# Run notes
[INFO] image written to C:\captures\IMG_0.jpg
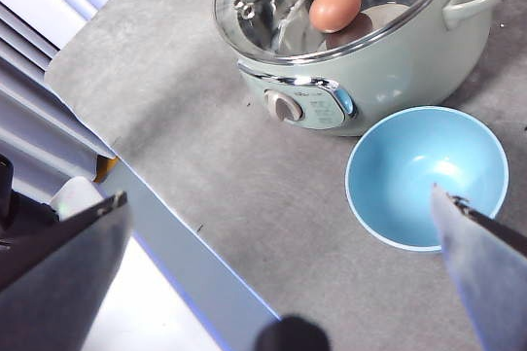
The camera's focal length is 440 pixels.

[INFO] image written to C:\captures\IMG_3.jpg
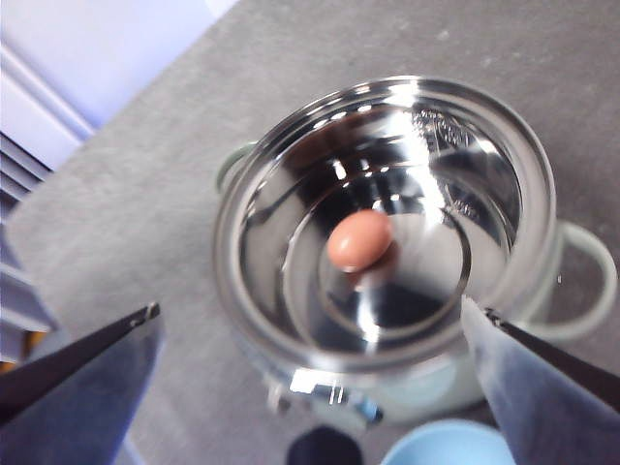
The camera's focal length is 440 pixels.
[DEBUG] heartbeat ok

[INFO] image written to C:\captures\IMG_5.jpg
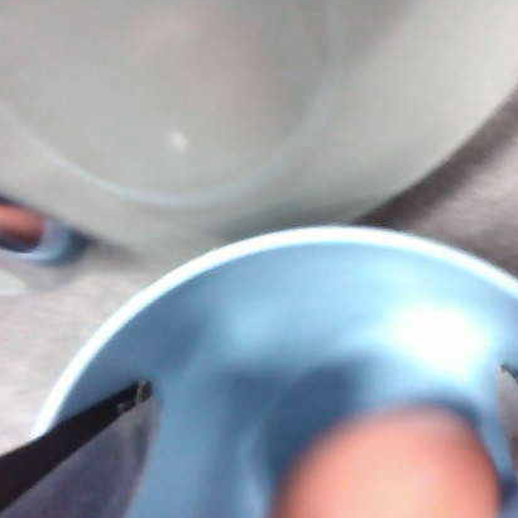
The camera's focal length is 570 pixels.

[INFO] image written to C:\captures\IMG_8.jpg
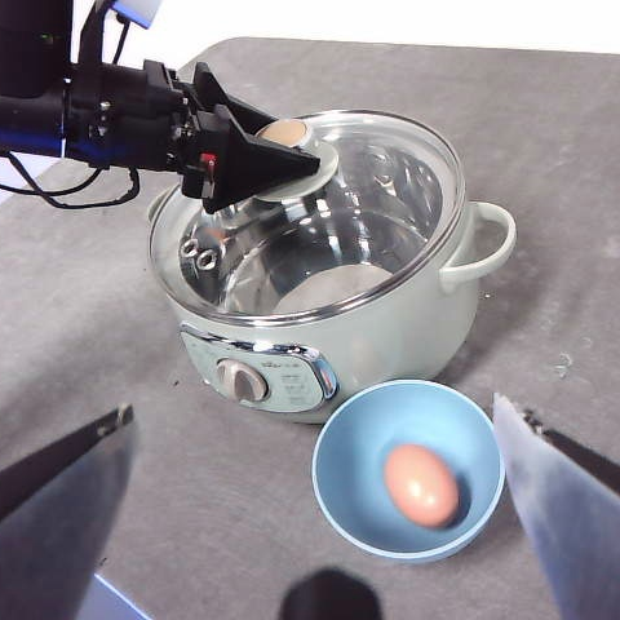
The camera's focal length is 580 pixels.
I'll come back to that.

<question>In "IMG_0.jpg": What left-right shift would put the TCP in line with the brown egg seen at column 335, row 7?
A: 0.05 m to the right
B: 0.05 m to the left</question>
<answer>A</answer>
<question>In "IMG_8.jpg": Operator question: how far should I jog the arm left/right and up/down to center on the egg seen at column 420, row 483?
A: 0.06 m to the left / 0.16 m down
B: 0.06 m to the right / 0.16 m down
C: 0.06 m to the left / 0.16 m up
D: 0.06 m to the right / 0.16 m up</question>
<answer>B</answer>
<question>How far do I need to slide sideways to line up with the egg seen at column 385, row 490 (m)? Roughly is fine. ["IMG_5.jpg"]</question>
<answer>0.01 m to the right.</answer>
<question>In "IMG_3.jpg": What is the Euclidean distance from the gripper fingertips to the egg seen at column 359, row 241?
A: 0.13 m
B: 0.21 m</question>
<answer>B</answer>
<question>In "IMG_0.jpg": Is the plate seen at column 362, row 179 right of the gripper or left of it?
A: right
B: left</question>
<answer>A</answer>
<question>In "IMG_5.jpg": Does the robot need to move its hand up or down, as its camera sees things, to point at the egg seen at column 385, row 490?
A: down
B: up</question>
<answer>A</answer>
